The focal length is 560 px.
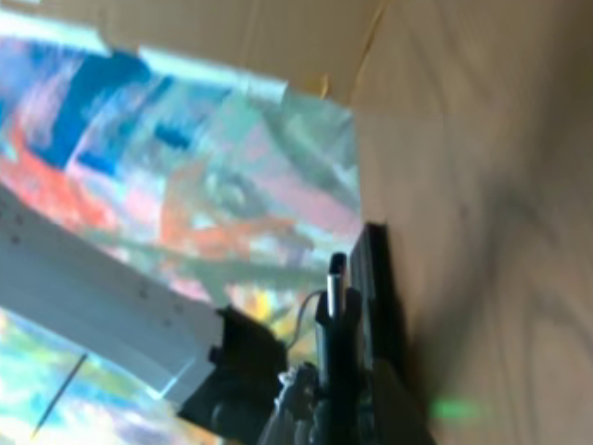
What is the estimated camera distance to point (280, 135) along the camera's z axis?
3.145 feet

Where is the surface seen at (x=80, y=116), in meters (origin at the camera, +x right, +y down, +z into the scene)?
(-0.359, -0.177, 0.945)

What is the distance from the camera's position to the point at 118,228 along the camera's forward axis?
1.11 m

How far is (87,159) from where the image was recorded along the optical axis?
100.4 centimetres

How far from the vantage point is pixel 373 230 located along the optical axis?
59.9 cm

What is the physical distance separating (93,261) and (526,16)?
33.9 centimetres

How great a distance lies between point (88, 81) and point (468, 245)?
724 mm

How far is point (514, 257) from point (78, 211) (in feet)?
3.05

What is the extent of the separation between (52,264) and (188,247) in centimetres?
78.3

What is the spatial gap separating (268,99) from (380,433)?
2.878 feet

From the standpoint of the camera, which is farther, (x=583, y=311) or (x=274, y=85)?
(x=274, y=85)

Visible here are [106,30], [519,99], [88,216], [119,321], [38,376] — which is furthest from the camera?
[38,376]

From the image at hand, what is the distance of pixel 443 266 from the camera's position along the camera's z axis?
0.43 metres

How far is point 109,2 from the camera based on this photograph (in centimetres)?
80.0

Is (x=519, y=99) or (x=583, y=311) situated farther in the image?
(x=519, y=99)

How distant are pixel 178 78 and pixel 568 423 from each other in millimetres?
779

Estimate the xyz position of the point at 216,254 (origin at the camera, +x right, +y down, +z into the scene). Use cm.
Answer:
(-16.1, 6.4, 115.2)

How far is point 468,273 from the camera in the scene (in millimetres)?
385

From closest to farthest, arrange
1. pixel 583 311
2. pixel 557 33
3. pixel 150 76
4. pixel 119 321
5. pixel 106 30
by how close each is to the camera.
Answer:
pixel 583 311, pixel 557 33, pixel 119 321, pixel 106 30, pixel 150 76

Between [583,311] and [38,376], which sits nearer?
[583,311]

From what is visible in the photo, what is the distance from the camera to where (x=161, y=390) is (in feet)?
1.30

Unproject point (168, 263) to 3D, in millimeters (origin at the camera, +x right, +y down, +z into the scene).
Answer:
(-263, 83, 1174)

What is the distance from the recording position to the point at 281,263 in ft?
3.82
